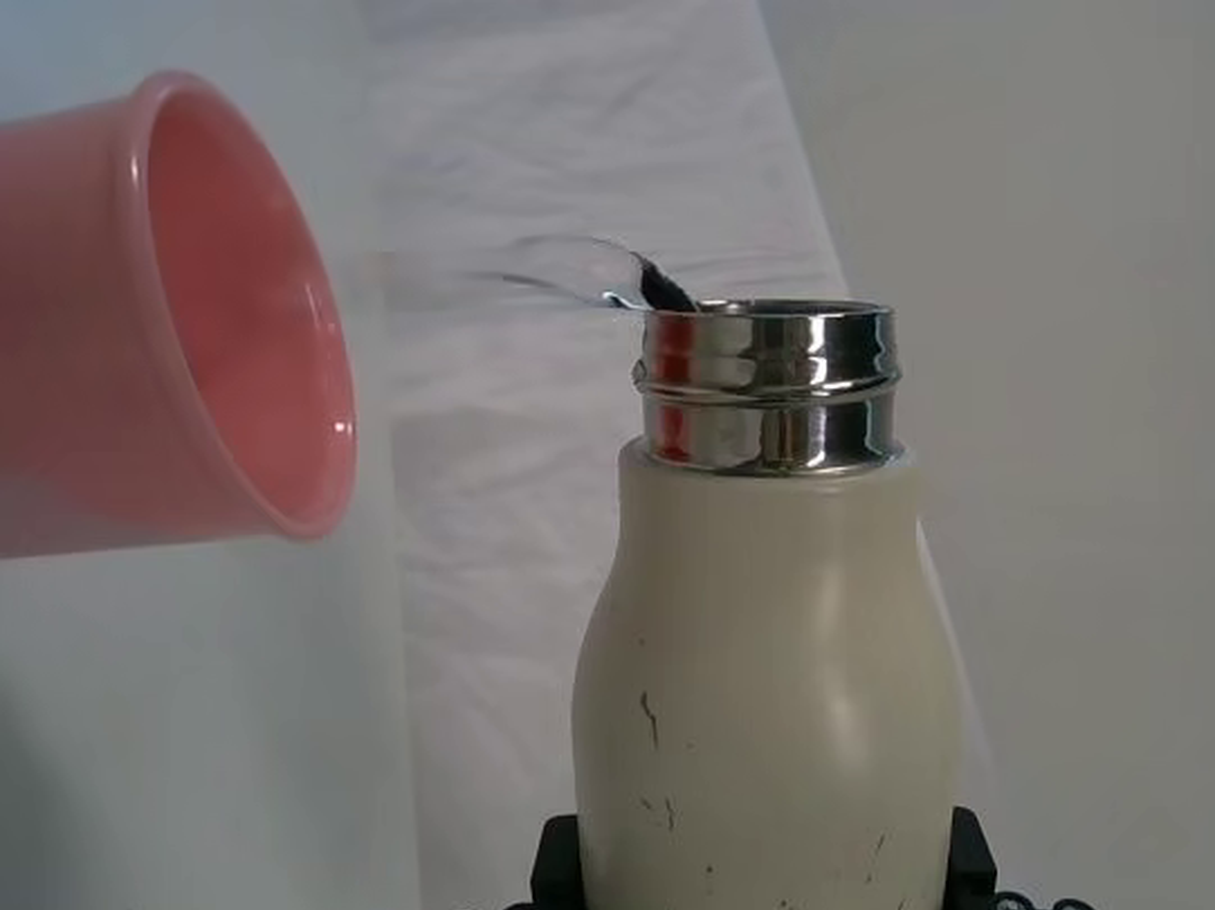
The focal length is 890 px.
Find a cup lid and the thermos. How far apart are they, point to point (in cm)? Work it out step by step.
Cup lid: at (158, 317), depth ≈ 10.1 cm
Thermos: at (764, 765), depth ≈ 13.9 cm
Gap in the image plane ≈ 9.3 cm
Depth gap = 13.9 - 10.1 = 3.8 cm
Straight-line distance = √(gap in the image plane² + depth gap²) = √(9.3² + 3.8²) = 10.0 cm
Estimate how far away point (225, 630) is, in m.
0.270
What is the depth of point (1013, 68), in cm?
80.4
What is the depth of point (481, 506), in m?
0.550
